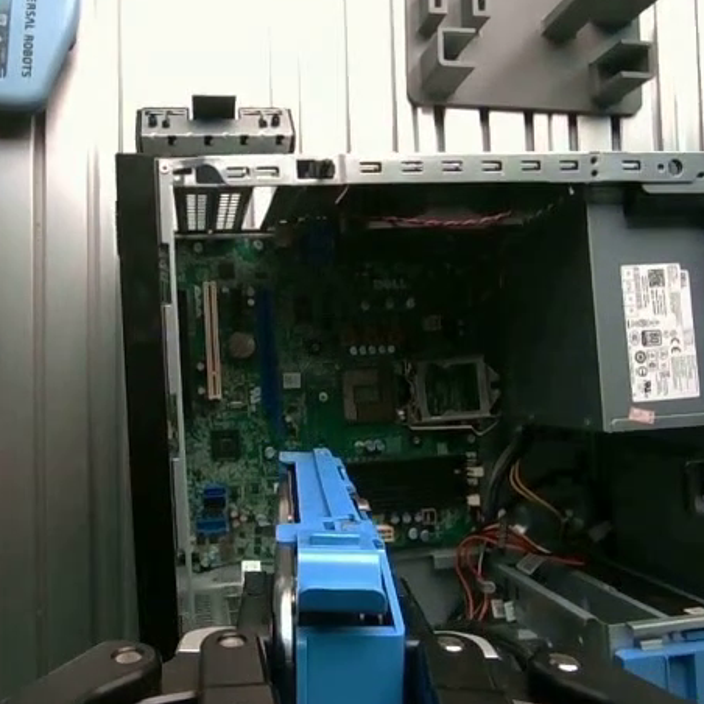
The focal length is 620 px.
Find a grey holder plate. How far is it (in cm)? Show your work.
Position in the image: (496, 42)
Edge pixels: (408, 45), (653, 45)
Apparent size = 653 - 408 = 245 px
Real size ≈ 19.0 cm
Depth = focal length · real size / apparent size = 620 · 19.0 / 245 = 48.1 cm
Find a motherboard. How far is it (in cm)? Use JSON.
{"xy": [326, 338], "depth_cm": 46.9}
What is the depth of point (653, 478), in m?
0.438
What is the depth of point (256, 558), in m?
0.452
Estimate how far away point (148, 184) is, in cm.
30.2
